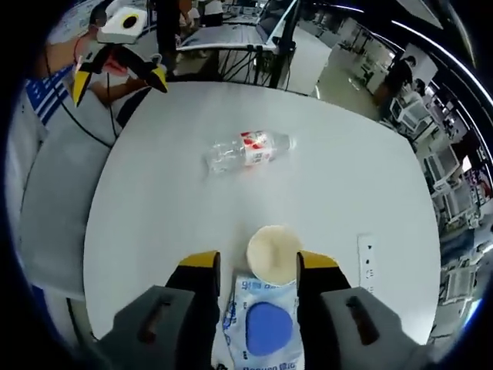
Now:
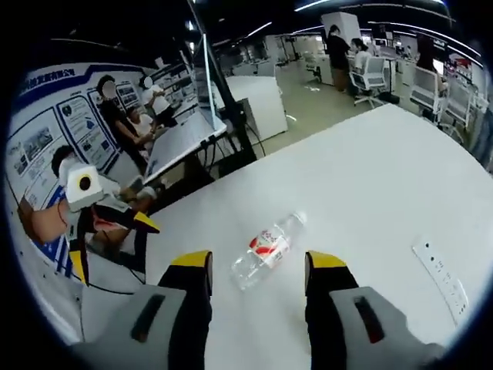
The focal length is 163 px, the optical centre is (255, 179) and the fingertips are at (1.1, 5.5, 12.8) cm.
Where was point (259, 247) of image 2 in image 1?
[248, 139]
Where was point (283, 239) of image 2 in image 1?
[270, 146]
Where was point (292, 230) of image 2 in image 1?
[280, 146]
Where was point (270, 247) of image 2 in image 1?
[257, 144]
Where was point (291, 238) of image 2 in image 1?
[276, 151]
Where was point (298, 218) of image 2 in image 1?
[289, 141]
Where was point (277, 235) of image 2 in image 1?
[268, 140]
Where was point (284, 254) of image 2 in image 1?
[263, 160]
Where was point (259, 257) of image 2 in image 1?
[242, 145]
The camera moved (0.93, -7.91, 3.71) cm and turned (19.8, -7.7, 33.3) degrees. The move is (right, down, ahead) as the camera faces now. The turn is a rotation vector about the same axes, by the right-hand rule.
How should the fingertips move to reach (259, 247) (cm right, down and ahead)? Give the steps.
Match in image 1: (248, 139)
Lens distortion: too large to triangulate
Estimated depth ~ 24.0 cm
Right of the camera ~ 0.7 cm
Down from the camera ~ 10.7 cm
From the fingertips = (right, down, depth) - fingertips = (0.7, 10.7, 24.0) - (1.1, 5.5, 12.8) = (-0.4, 5.2, 11.2) cm
Between the fingers? no
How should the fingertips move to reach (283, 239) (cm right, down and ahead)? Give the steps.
Match in image 1: (270, 146)
Lens distortion: too large to triangulate
Estimated depth ~ 24.5 cm
Right of the camera ~ 4.6 cm
Down from the camera ~ 9.6 cm
From the fingertips = (right, down, depth) - fingertips = (4.6, 9.6, 24.5) - (1.1, 5.5, 12.8) = (3.5, 4.1, 11.7) cm
Between the fingers? no
